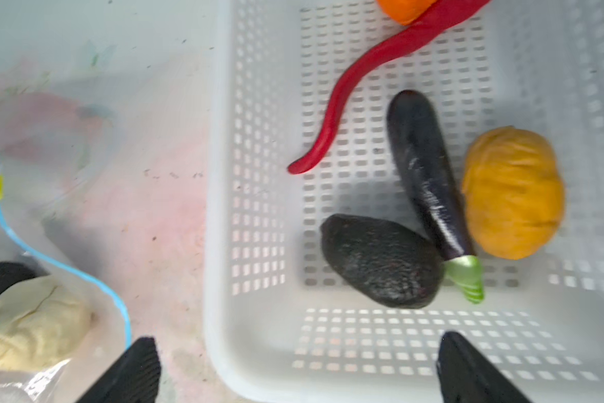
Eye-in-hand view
If the image is covered over from the bottom upward, is the red chili located at (393,46) hidden before the eggplant? No.
Want the eggplant farther from the image centre? Push it from which side, right or left? Left.
With y measured downward from the top of the image, whose center has the higher y number, the eggplant or the red chili located at (393,46)? The eggplant.
